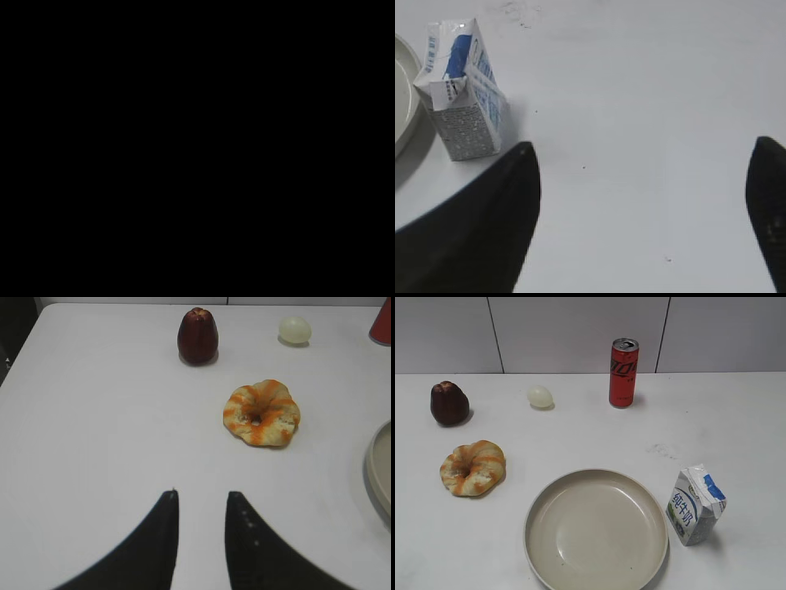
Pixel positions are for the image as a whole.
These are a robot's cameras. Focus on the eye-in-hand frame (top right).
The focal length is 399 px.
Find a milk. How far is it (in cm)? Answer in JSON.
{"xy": [459, 96], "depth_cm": 29.0}
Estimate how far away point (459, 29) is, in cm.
31.1
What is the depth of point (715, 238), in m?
0.327
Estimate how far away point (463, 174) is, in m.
0.343
